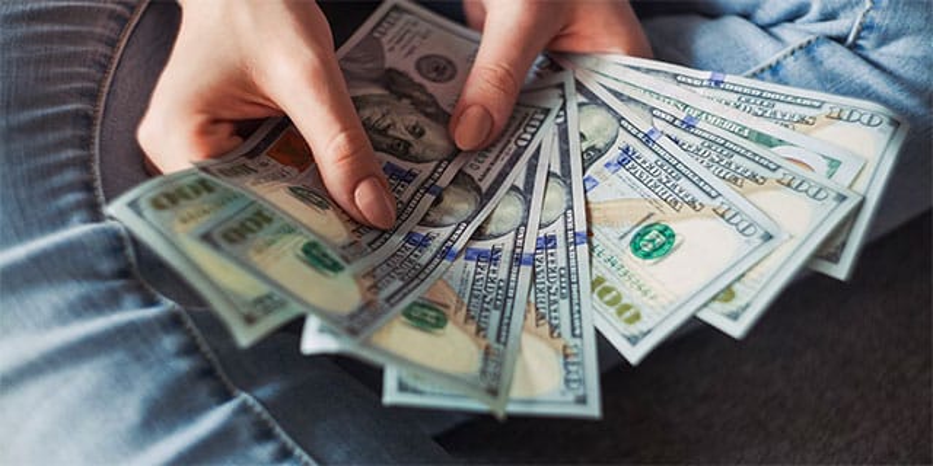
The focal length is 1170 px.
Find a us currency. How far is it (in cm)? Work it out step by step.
Location: (547, 306)
Endpoints: (515, 411), (570, 76)
Size in the image = √((570 - 515)² + (411 - 76)²) = 339 px
True size ≈ 10.9 cm
Depth = focal length · true size / size in the image = 1170 · 10.9 / 339 = 37.6 cm
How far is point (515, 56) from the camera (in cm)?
42.8
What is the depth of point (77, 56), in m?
0.415
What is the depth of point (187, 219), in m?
0.344
